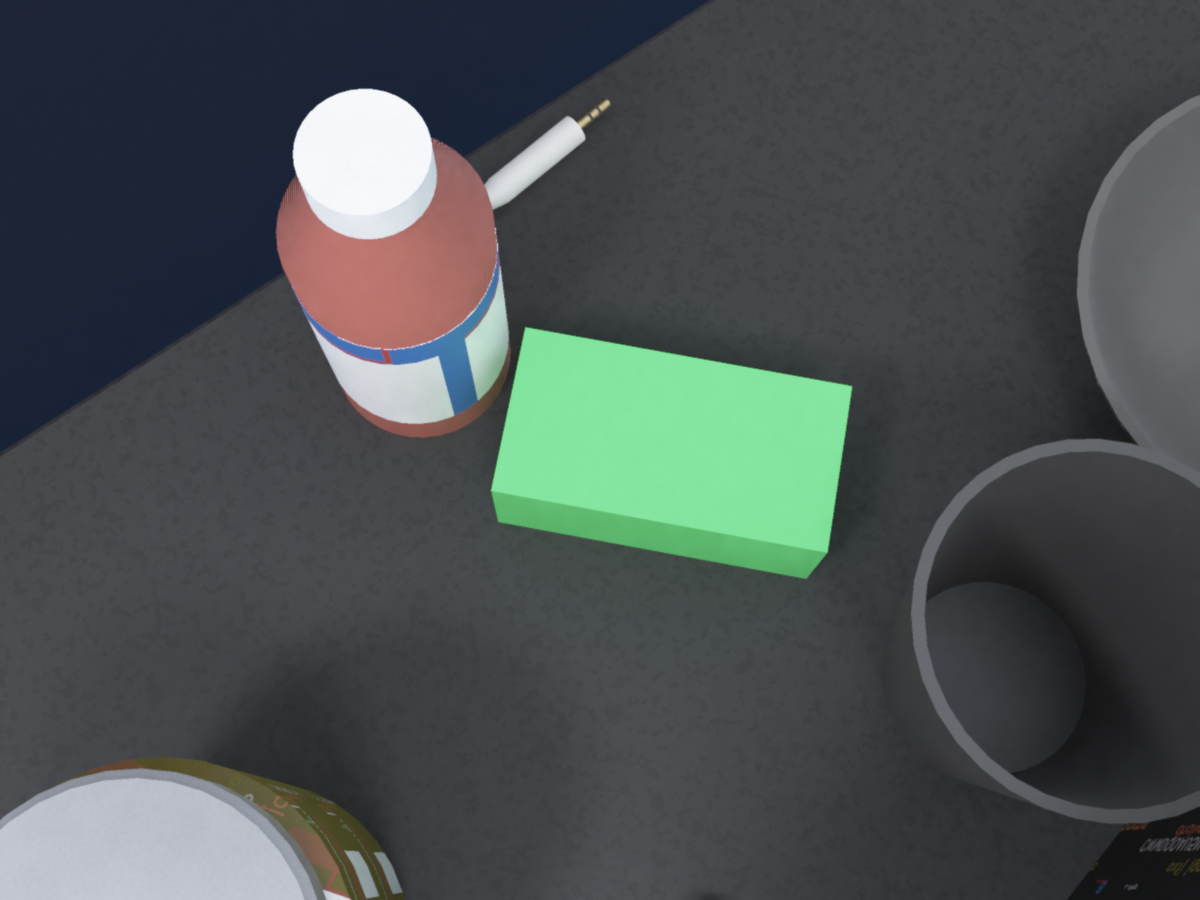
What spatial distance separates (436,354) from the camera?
38.8 cm

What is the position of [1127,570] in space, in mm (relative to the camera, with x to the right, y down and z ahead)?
(137, 31, 396)

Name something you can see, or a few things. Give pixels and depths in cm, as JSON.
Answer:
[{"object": "block", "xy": [671, 453], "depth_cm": 41.5}, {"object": "plug", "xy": [540, 156], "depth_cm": 47.0}]

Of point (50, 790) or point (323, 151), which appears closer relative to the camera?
point (50, 790)

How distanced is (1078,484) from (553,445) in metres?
0.14

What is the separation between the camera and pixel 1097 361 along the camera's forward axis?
1.375 feet

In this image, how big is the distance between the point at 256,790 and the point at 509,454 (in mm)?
125

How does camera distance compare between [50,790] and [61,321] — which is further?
[61,321]

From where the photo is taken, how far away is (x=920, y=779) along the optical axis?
0.43 metres

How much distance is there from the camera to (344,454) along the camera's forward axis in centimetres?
45.3

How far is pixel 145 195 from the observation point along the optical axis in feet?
2.28

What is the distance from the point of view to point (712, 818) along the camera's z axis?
427 millimetres

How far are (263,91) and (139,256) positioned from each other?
0.368 feet

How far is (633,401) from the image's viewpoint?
418 millimetres

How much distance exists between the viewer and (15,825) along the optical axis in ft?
1.00

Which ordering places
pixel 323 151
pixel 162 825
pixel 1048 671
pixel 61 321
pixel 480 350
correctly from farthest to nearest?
pixel 61 321, pixel 1048 671, pixel 480 350, pixel 323 151, pixel 162 825

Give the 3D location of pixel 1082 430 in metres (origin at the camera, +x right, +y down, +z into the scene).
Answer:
(0.146, -0.006, 0.459)

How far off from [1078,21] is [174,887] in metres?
0.38
